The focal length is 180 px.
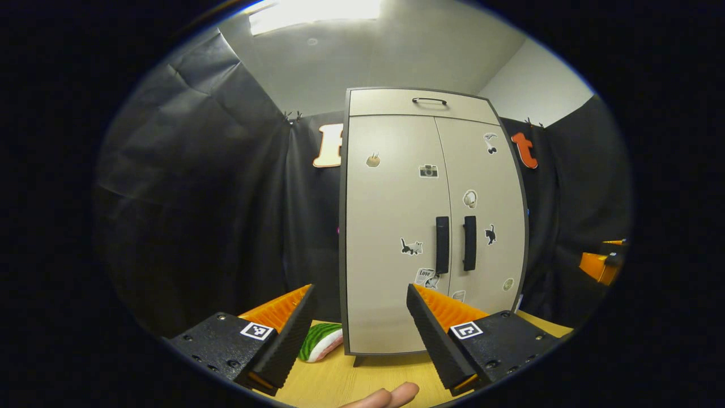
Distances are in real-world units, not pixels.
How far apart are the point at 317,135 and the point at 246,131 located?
0.421 m

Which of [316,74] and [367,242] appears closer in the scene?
[367,242]

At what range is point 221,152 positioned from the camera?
0.452 meters

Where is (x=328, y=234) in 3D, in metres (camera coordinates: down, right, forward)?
(0.149, -0.159, 0.829)

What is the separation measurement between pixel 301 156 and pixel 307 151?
0.158 feet

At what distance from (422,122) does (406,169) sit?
18.0cm

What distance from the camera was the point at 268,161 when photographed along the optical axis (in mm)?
768

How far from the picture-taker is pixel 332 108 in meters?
1.021

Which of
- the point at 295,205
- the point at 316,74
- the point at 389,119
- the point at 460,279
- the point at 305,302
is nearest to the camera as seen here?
the point at 305,302

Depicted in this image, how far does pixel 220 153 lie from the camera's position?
1.471 feet

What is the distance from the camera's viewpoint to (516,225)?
372 mm

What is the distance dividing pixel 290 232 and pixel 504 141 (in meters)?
0.995

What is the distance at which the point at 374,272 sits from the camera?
39.8cm

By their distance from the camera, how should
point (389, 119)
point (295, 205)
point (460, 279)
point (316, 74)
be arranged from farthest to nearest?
point (316, 74), point (295, 205), point (389, 119), point (460, 279)

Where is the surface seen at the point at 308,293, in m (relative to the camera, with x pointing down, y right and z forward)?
(0.078, -0.043, 0.126)

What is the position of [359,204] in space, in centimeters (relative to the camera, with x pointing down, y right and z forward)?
(-0.7, -0.6, 42.4)

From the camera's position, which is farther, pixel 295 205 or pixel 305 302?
pixel 295 205

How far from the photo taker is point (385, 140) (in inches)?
17.55

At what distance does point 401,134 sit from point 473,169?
0.733 feet

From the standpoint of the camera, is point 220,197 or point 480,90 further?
point 480,90

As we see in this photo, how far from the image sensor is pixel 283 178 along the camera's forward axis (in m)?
0.883

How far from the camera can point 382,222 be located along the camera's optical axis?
1.358 ft

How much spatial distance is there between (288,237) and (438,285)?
72.0 centimetres
